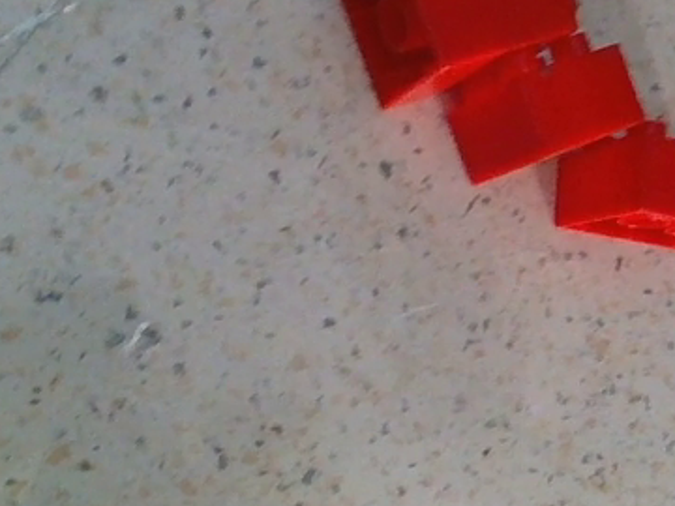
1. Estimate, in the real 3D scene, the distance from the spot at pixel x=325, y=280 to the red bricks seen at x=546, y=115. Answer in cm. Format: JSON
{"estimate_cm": 6.1}
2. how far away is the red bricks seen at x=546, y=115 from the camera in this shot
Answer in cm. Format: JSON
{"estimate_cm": 15.8}
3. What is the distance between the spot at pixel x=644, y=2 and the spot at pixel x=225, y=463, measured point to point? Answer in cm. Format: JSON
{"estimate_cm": 17.3}
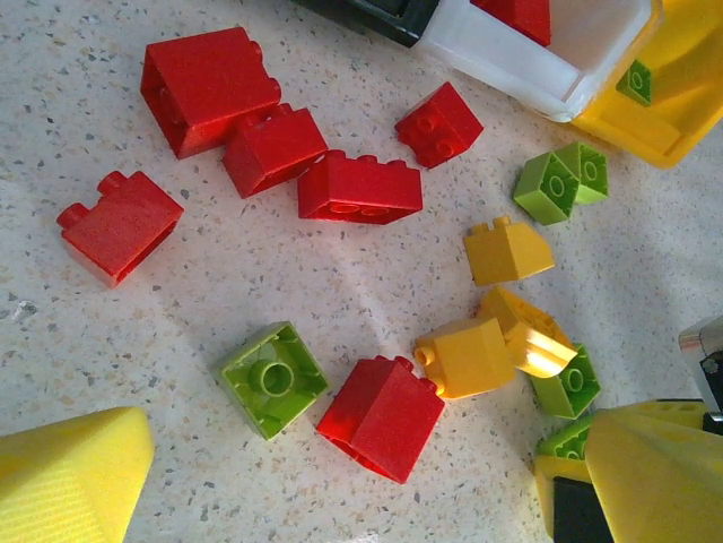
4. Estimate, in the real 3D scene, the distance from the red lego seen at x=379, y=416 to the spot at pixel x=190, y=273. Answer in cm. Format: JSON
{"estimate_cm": 9.4}
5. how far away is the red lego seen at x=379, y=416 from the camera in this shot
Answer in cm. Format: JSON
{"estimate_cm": 17.3}
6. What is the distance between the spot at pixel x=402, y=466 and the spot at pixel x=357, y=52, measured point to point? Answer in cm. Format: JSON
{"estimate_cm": 20.4}
